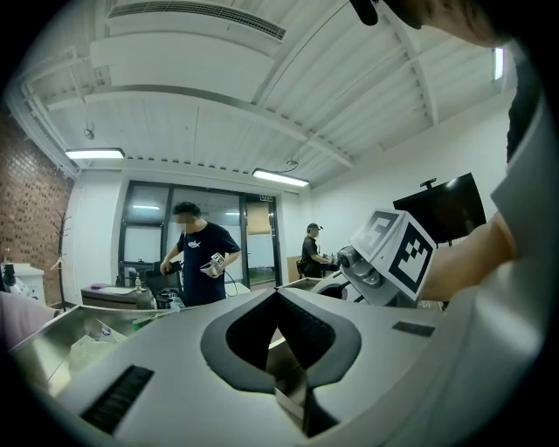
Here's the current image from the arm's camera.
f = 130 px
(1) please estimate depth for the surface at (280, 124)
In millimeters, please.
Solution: 1555 millimeters
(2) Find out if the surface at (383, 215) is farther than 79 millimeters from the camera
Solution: yep
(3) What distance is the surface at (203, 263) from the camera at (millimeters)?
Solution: 1020 millimeters
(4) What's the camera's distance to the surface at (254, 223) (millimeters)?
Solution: 3343 millimeters
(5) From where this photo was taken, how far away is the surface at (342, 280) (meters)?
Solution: 0.154 meters
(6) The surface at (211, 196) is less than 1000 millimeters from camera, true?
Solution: nope
